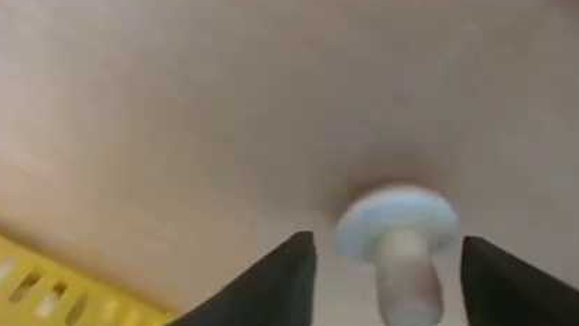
**Estimate the real-world distance between the small white mushroom near <398, 251> and the spot at <141, 52>. Give it in cm.**
7.1 centimeters

**camera to the spot at <314, 256> distance pls
Give it in cm.**
9.7 centimeters

**So how far away from us is the small white mushroom near <398, 251> in this picture? Give it in cm.**
9.9 centimeters

**Estimate, in the real 3D scene, the distance from the spot at <79, 163> to the spot at <239, 189>. Give it in cm.**
4.1 centimeters

**i need the depth for the spot at <3, 172>
Give it in cm.**
13.0 centimeters

**How much is the distance from the spot at <3, 172> to the spot at <421, 195>? Give it in cm.**
10.8 centimeters

**The spot at <421, 195> and the spot at <239, 189>: which one is nearer to the camera?**
the spot at <421, 195>

